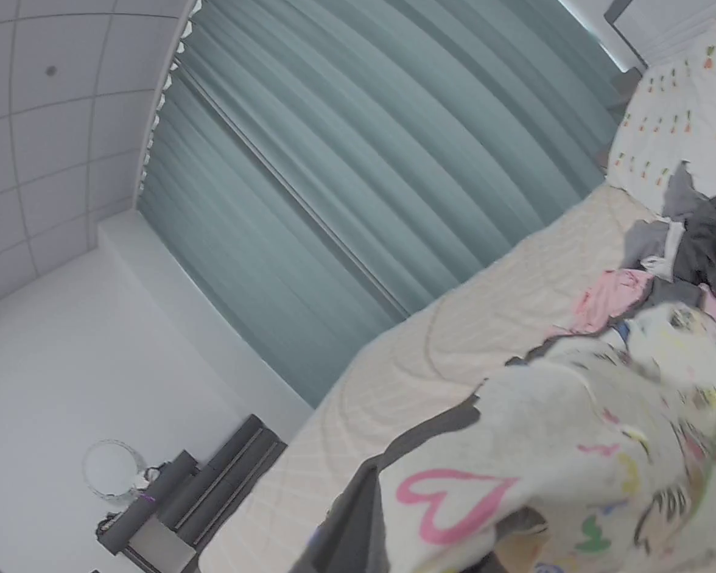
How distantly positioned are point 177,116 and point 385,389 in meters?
2.520

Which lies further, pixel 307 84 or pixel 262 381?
pixel 262 381

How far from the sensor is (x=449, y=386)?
2.405ft

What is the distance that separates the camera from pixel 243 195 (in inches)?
84.95

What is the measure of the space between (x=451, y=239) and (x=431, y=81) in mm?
806

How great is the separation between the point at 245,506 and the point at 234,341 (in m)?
1.976

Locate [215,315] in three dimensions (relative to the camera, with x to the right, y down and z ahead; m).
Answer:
(-1.394, 0.279, 2.946)

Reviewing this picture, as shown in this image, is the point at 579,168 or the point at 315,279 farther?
the point at 315,279

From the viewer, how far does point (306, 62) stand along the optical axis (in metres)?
1.528

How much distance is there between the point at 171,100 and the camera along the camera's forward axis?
2099mm

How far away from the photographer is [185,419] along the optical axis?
2592 millimetres

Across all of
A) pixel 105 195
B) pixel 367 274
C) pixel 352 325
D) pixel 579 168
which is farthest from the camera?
pixel 105 195

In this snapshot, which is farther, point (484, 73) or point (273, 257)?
point (273, 257)

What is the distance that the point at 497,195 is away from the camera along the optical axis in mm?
1409

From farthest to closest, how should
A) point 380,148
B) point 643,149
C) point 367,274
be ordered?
point 367,274 > point 380,148 > point 643,149

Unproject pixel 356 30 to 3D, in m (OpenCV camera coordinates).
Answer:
(-0.032, -1.291, 1.335)

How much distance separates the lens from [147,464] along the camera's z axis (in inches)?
86.83

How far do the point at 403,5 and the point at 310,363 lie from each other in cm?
255.2

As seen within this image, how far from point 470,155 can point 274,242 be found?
1.431 m

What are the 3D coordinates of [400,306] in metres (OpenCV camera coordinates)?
(0.264, 0.126, 1.954)

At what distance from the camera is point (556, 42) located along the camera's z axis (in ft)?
3.261

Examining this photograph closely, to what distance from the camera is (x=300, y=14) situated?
1.403 meters

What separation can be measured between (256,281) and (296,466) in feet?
5.517
